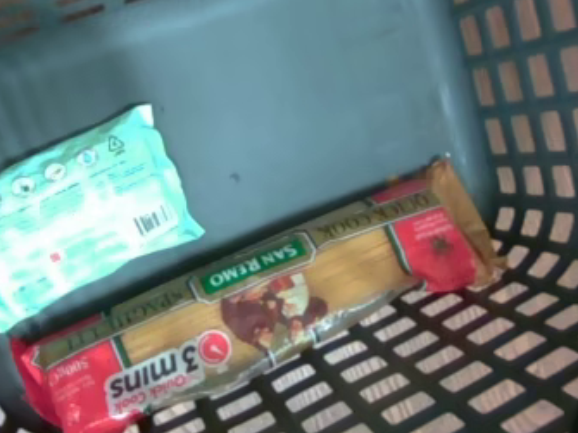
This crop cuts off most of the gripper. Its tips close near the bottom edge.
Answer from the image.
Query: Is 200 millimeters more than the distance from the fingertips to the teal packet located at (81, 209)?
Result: No.
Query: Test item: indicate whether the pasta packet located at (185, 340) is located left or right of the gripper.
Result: Left.
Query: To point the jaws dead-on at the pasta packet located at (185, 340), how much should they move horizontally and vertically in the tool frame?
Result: Left: 4.3 centimeters; down: 12.3 centimeters.
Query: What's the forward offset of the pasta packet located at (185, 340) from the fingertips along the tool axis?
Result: 18.5 centimeters.
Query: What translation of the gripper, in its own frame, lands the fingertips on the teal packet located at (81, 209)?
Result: Left: 10.1 centimeters; down: 5.6 centimeters; forward: 21.6 centimeters.
